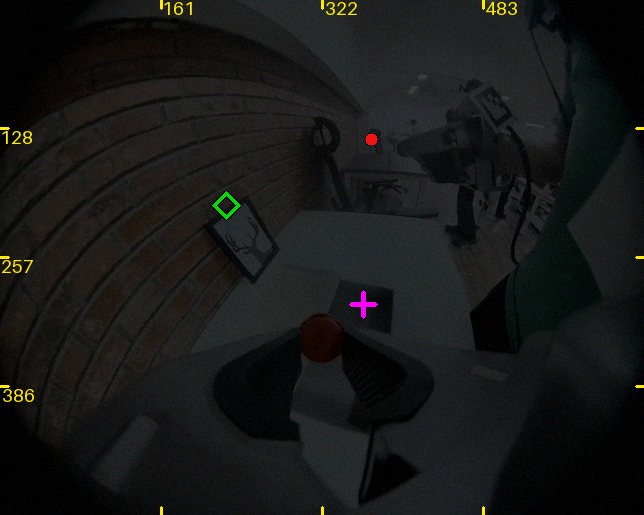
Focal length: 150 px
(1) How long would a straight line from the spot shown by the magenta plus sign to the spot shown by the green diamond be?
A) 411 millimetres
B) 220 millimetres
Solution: A
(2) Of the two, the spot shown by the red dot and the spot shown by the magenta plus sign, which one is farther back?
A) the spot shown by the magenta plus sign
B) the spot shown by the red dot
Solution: B
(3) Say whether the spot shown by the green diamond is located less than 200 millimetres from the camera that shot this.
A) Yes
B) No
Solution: B
